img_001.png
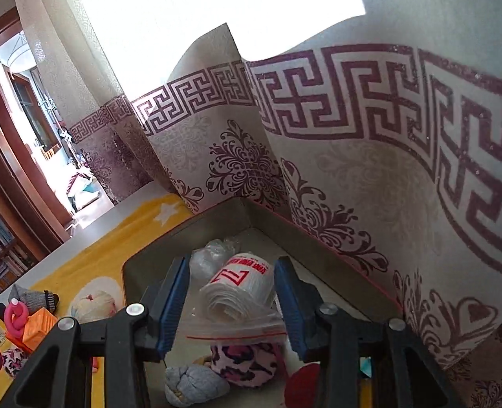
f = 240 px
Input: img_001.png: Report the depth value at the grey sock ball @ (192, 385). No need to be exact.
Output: roughly 13 cm
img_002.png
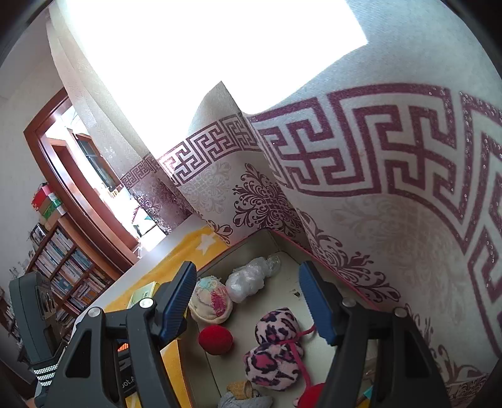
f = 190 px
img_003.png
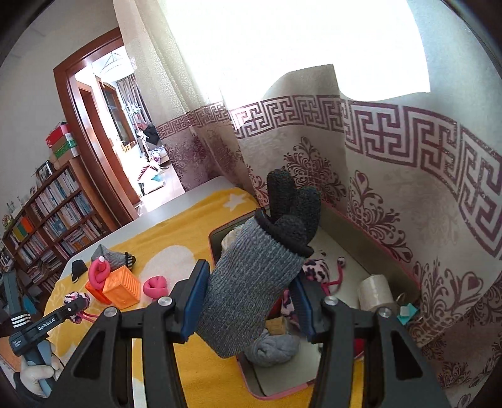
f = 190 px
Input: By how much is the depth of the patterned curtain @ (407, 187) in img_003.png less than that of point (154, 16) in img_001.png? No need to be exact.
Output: 7 cm
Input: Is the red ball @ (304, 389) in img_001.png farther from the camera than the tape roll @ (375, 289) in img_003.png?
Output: no
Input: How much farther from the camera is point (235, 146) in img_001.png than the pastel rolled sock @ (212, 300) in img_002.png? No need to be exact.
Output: 7 cm
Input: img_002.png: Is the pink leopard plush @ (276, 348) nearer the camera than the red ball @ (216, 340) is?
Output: yes
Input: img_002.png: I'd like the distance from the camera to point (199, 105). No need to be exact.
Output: roughly 20 cm
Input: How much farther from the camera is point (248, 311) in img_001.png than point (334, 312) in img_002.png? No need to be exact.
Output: 2 cm
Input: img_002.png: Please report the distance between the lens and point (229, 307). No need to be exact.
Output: roughly 24 cm
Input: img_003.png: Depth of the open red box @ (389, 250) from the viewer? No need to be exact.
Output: roughly 16 cm
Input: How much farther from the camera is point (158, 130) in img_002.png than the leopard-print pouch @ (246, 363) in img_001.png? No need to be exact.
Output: 7 cm
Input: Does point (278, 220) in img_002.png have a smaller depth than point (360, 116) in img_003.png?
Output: no
